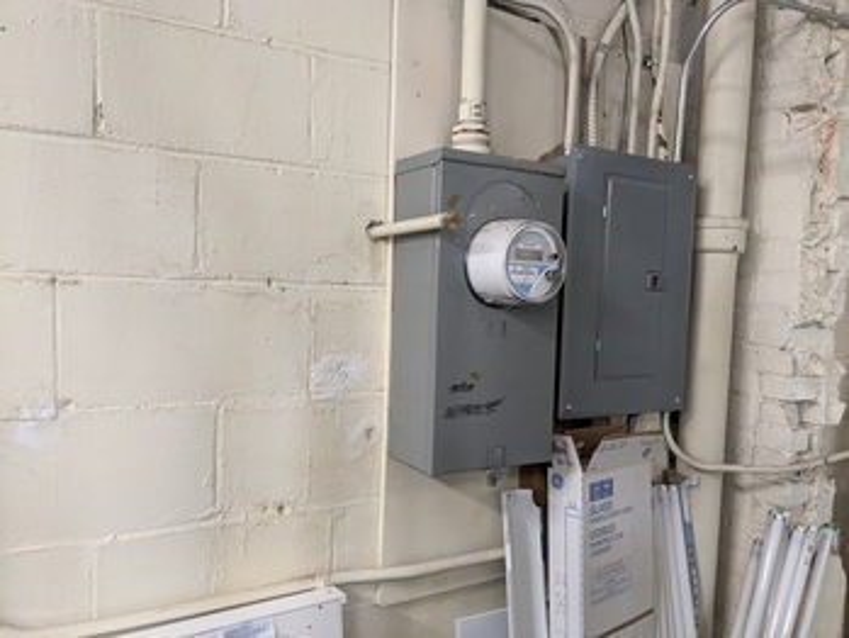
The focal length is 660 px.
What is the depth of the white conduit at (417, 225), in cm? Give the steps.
Opposite edges: (365, 231), (458, 220)
Actual size ≈ 15.6 cm
Size in the image = √((458 − 365)² + (231 − 220)²) = 94 px
Depth = focal length × actual size / size in the image = 660 × 15.6 / 94 = 109.5 cm
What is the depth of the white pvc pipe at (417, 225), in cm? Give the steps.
Opposite edges: (365, 232), (458, 220)
Actual size ≈ 15.6 cm
Size in the image = √((458 − 365)² + (232 − 220)²) = 94 px
Depth = focal length × actual size / size in the image = 660 × 15.6 / 94 = 109.5 cm
